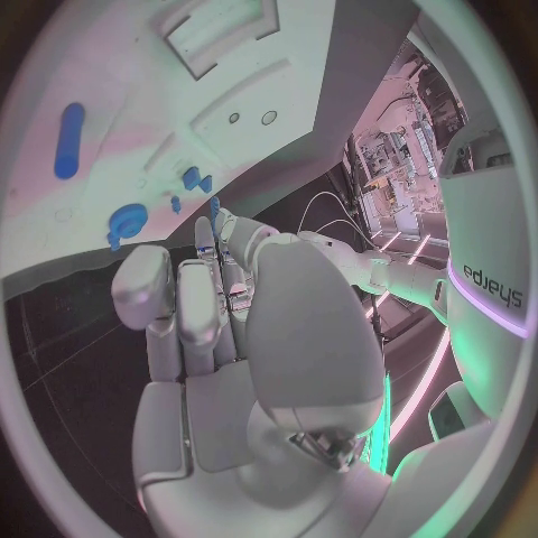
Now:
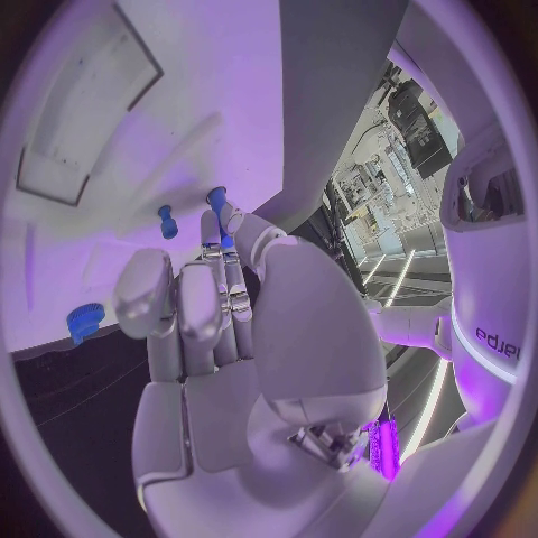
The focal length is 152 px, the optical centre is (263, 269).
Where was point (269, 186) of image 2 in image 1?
[301, 125]
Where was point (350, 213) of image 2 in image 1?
[369, 181]
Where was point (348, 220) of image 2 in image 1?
[366, 188]
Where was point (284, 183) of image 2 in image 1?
[314, 122]
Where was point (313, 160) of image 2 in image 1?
[338, 111]
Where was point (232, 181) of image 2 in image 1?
[277, 111]
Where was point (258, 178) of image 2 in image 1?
[295, 115]
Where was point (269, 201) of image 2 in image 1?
[299, 139]
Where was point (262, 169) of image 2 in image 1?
[299, 108]
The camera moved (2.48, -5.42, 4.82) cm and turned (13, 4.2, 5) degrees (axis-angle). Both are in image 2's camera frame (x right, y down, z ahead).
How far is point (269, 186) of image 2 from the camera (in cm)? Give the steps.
In image 1: (301, 125)
Lens distortion: too large to triangulate
Depth by eye ≈ 20.9 cm
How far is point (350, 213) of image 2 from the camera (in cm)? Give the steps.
In image 1: (369, 181)
Lens distortion: too large to triangulate
Depth by eye ≈ 286.1 cm
